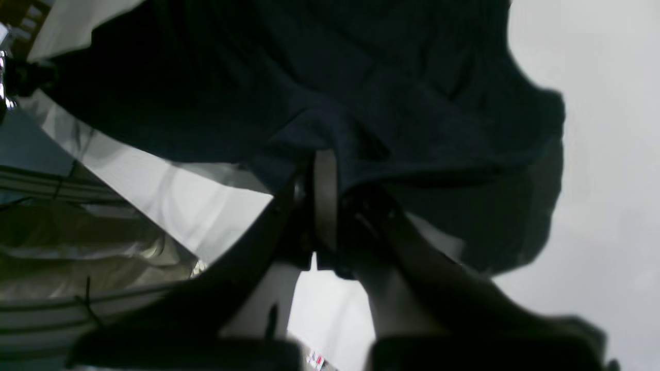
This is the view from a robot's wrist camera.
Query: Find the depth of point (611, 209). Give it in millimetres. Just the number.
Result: 231
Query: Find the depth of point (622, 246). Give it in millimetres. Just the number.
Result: 224
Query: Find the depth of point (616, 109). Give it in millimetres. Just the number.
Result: 242
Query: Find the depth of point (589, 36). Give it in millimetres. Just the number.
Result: 260
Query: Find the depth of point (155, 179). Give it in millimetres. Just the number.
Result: 415
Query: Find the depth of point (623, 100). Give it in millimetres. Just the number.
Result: 242
